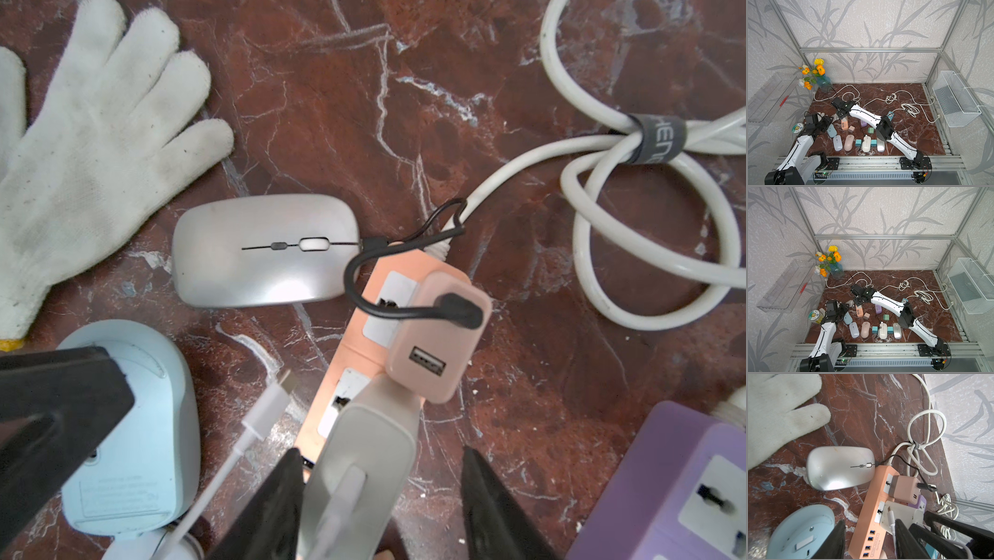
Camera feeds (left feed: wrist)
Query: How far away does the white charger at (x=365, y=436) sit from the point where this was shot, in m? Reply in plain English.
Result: Along the camera's viewing axis, the white charger at (x=365, y=436) is 0.090m out.
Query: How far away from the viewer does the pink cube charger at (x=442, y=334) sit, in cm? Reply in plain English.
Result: Looking through the camera, the pink cube charger at (x=442, y=334) is about 10.7cm away.
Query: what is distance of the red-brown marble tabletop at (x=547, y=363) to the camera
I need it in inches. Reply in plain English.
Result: From the lens, the red-brown marble tabletop at (x=547, y=363) is about 6.9in away.
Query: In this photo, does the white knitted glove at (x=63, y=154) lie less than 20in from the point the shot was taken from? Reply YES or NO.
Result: YES.
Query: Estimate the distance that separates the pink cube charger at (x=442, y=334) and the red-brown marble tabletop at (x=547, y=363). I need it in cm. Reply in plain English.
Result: The actual distance between the pink cube charger at (x=442, y=334) and the red-brown marble tabletop at (x=547, y=363) is close to 10.5cm.
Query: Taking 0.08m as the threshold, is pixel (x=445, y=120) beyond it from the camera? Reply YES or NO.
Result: YES.
